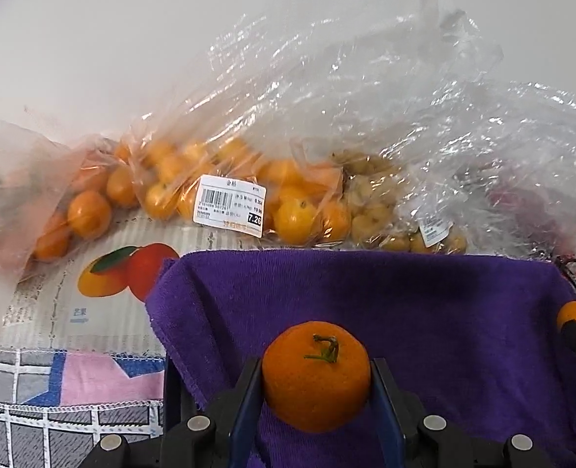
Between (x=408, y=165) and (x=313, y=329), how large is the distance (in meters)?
0.16

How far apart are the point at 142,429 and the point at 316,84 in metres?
0.24

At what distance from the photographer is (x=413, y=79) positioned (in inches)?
7.79

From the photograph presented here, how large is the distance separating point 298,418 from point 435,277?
0.14 m

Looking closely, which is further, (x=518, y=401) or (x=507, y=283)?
(x=507, y=283)

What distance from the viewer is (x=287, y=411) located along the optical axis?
0.09 metres

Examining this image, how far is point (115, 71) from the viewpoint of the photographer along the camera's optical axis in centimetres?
21.2

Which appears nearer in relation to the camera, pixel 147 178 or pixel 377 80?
pixel 377 80

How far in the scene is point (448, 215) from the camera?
215 mm

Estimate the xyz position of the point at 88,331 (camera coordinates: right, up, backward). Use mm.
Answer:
(-136, -57, -163)

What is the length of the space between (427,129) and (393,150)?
3.3 centimetres

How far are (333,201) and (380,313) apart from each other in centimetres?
9.1

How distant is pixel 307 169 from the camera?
0.23 metres

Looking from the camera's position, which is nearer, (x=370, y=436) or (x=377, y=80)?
(x=370, y=436)

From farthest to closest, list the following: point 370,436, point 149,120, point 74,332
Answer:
1. point 149,120
2. point 74,332
3. point 370,436

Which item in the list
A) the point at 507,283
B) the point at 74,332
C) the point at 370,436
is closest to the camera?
the point at 370,436

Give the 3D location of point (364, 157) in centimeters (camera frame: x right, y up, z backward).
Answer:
(6.1, 6.4, -23.9)

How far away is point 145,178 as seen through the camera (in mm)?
227

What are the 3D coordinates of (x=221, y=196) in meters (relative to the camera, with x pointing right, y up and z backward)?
(-0.048, 0.028, -0.214)

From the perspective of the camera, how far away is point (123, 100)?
9.23 inches

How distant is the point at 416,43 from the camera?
0.19 metres

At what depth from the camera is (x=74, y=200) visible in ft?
0.66

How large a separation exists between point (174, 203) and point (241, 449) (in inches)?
7.63
